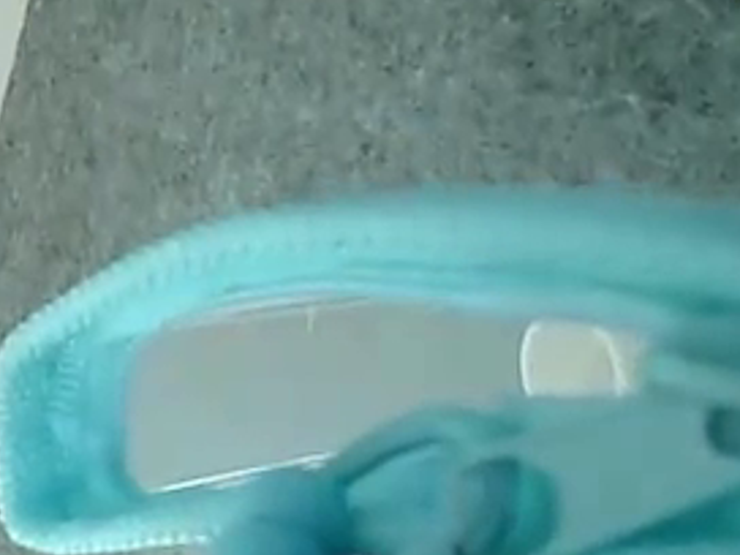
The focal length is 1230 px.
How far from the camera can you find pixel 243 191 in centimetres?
38.7

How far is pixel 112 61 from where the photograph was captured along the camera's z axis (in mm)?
412

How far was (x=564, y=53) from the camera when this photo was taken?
1.039ft

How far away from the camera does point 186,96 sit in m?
0.39

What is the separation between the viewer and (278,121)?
0.37 m

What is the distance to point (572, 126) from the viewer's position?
0.32 meters
